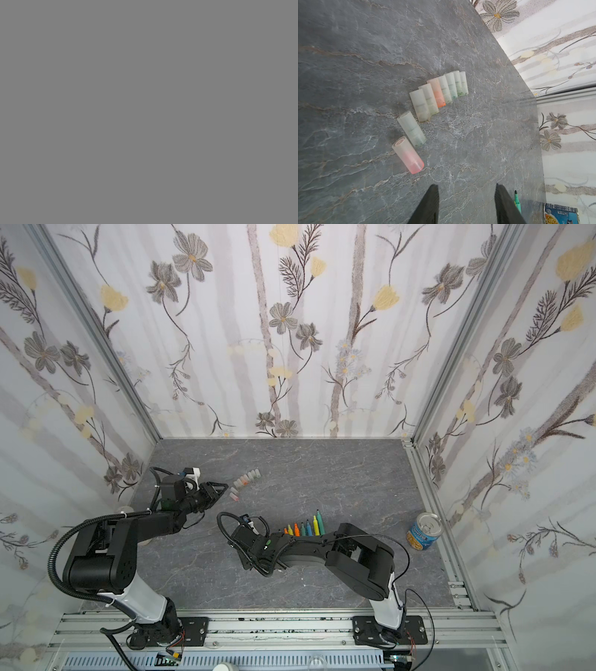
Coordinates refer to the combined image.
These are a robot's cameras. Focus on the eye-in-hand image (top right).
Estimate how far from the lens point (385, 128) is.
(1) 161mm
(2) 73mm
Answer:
(1) 161mm
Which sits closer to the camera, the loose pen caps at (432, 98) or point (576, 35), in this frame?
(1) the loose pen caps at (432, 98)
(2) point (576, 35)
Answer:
(1) the loose pen caps at (432, 98)
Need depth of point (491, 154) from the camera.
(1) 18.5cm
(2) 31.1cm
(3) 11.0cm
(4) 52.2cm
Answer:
(2) 31.1cm
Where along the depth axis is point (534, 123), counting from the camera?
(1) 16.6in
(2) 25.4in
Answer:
(2) 25.4in
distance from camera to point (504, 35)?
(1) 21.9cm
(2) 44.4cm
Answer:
(2) 44.4cm
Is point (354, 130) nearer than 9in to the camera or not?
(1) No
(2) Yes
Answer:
(2) Yes
